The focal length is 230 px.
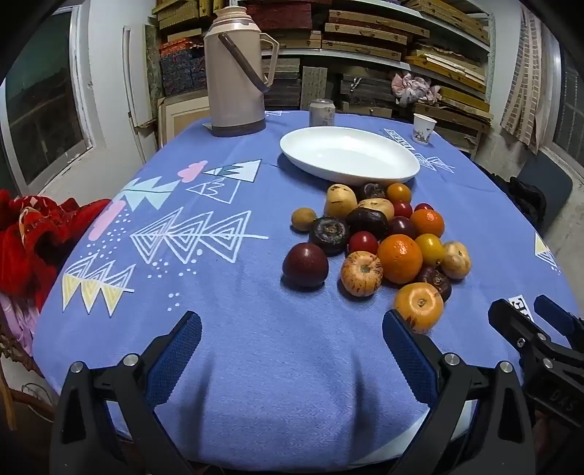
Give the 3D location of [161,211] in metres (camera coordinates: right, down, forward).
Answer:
(-0.196, -0.055, 0.291)

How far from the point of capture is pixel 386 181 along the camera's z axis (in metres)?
0.28

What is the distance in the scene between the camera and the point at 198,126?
60.1cm

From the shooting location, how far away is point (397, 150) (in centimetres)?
39.9

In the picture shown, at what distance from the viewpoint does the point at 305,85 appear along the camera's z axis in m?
1.21

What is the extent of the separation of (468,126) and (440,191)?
1491 millimetres

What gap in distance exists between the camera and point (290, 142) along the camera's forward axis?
1.306ft

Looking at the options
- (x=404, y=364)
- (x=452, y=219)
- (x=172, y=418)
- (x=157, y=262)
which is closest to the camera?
(x=404, y=364)

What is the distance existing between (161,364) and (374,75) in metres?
1.73

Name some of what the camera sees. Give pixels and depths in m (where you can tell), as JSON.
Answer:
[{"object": "drink can", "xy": [322, 112], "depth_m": 0.472}, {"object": "red cloth", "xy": [33, 238]}]

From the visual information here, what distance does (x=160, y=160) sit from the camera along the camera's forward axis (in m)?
0.42

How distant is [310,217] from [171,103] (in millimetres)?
1606

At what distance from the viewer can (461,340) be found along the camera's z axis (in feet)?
0.50

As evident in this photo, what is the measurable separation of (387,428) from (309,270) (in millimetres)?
142

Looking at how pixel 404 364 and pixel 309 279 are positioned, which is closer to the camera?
pixel 404 364

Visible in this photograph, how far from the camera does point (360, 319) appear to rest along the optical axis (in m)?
0.18

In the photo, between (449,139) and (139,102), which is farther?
(449,139)

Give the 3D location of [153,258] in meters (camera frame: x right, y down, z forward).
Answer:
(-0.163, 0.011, 0.225)
